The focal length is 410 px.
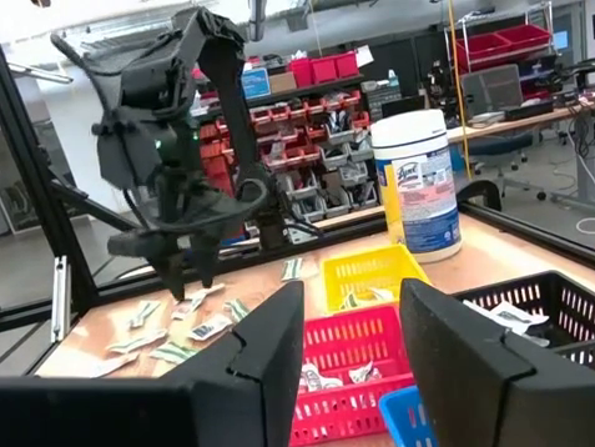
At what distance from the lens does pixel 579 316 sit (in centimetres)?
33.5

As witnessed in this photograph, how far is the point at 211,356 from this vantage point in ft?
0.212

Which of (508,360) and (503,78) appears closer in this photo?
(508,360)

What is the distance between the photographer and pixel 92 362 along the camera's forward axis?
1.770 feet

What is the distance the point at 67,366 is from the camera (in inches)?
21.66

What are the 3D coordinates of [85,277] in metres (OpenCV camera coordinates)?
(-0.379, 0.097, 0.734)

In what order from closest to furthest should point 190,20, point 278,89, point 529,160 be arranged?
point 190,20 < point 278,89 < point 529,160

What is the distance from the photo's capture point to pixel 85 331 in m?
0.649

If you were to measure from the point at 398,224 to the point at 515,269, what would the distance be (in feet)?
0.545

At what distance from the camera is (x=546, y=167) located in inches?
142.18

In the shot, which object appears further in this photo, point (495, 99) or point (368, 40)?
point (368, 40)

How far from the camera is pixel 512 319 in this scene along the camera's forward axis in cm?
36.0

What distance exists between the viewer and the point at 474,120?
2.451m

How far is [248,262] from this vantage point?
753 millimetres

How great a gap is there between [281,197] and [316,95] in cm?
167.4

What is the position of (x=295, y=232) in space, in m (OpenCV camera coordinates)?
(-0.004, 0.018, 0.785)

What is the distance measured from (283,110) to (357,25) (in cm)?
251.2

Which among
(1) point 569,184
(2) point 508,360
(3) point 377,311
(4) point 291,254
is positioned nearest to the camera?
(2) point 508,360

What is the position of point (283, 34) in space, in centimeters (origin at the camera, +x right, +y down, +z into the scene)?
(-13.8, -196.6, 422.1)

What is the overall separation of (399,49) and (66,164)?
3.783m

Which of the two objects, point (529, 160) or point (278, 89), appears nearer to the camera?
point (278, 89)

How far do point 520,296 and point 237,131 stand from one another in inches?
19.50

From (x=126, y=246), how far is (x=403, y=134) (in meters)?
0.373
